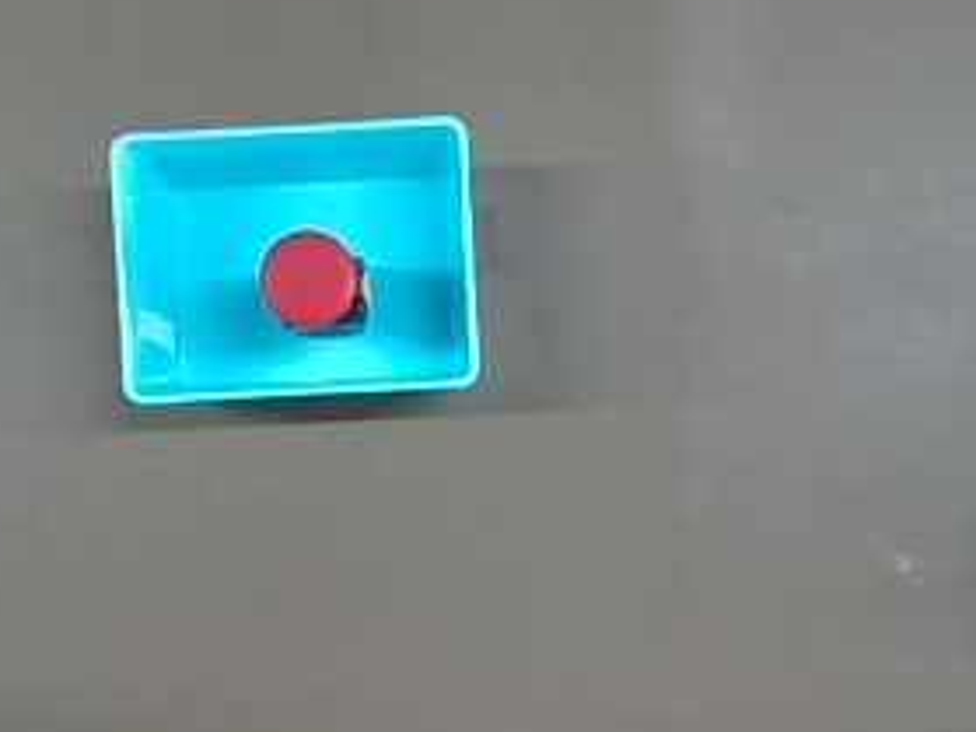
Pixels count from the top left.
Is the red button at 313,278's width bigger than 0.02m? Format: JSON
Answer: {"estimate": true}
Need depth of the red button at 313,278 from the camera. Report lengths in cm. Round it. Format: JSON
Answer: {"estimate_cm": 53}
